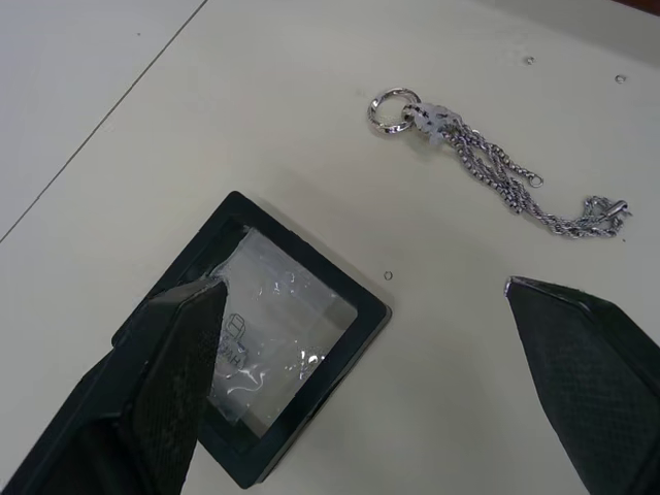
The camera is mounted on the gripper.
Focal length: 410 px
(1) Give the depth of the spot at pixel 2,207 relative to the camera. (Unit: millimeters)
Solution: 194 millimetres
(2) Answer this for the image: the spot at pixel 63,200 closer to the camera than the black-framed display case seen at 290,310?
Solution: no
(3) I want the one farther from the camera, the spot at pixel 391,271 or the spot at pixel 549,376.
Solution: the spot at pixel 391,271
